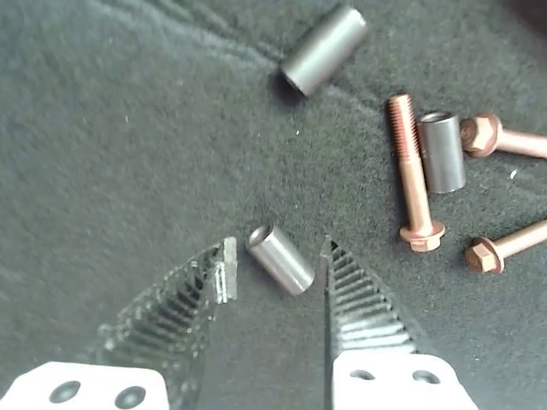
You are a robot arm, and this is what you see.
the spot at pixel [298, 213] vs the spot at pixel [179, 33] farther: The spot at pixel [298, 213].
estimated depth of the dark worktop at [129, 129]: 159 millimetres.
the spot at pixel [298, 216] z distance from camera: 179 millimetres.
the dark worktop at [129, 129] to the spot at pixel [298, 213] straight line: 82 millimetres.
